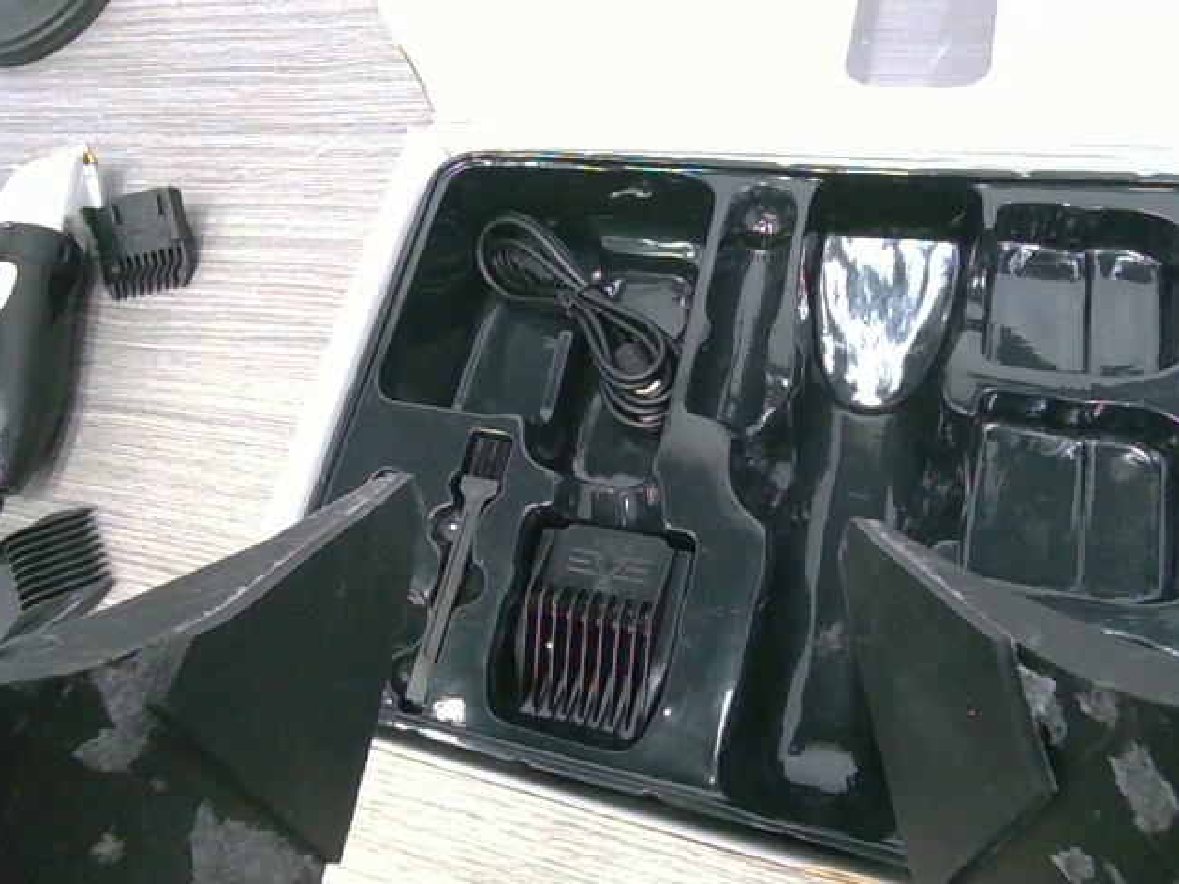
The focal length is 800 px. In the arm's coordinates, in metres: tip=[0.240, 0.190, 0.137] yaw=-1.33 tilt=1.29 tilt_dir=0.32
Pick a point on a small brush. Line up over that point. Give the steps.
Small brush: pixel (489, 446)
Going straight down, the gripper lands at: (691, 609)
Gap right in the image ≈ -0.060 m
Gap up in the image ≈ 0.053 m
Image right, in the arm's axes = (cos(yaw), sin(yaw)) = (cos(-1.33), sin(-1.33)) = (0.238, -0.971)
Image up, in the arm's axes = (-sin(yaw), cos(yaw)) = (0.971, 0.238)
Move = gap right × image right + gap up × image up = -0.060 × (0.238, -0.971) + 0.053 × (0.971, 0.238) = (0.037, 0.071) m
Goal = tip + move = (0.240, 0.190) + (0.037, 0.071) = (0.277, 0.261) m
Length of the move = √(0.037² + 0.071²) = 0.080 m
Lined up already (within 0.02 m)? 0.080 ≥ 0.02, so no
